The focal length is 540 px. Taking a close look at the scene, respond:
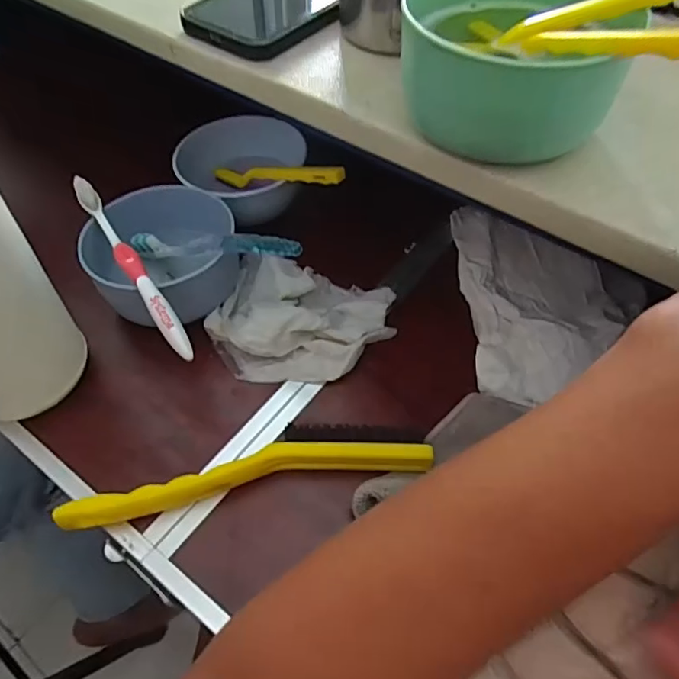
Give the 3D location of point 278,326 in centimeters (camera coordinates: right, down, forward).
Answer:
(-4.2, -0.9, 37.1)

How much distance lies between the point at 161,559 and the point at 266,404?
4.46 inches

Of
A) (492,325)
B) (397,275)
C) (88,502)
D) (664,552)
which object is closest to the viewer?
(664,552)

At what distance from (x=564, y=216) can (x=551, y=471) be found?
152 mm

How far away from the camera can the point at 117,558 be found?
313mm

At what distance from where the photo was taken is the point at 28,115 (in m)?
0.57

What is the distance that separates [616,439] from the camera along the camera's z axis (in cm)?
14.1

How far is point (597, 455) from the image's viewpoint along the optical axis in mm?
143

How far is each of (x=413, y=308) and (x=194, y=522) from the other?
0.22 metres

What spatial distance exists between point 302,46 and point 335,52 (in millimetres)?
23

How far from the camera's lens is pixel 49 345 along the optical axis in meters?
0.34

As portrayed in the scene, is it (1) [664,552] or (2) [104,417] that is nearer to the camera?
(1) [664,552]

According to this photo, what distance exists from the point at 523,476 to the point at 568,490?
1.3cm

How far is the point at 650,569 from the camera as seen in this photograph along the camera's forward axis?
0.17m

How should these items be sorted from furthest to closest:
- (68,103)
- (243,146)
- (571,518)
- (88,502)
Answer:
(68,103)
(243,146)
(88,502)
(571,518)

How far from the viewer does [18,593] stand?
32.91 inches

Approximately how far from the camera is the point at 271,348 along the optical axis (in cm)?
37.4

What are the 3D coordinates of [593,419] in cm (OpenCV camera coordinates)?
(7.0, 2.2, 14.7)

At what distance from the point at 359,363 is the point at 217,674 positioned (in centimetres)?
22.3

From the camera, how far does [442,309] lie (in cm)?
41.7

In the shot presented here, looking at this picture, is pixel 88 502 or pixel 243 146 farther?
pixel 243 146

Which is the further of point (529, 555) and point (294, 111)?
point (294, 111)

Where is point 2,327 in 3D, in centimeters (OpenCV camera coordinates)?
(-20.0, -0.7, 31.9)
